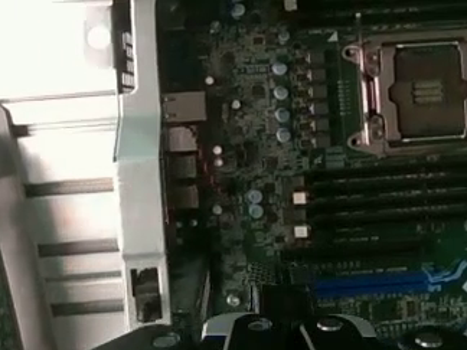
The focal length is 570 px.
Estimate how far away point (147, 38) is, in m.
0.220
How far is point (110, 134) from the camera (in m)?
0.370
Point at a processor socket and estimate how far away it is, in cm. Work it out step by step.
Position in the image: (428, 95)
Edge pixels: (422, 32), (430, 151)
Span in the image = √((430 − 422)² + (151 − 32)²) = 119 px
Actual span ≈ 7.4 cm
Depth = focal length × actual span / span in the image = 570 × 7.4 / 119 = 35.4 cm
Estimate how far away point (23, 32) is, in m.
0.370
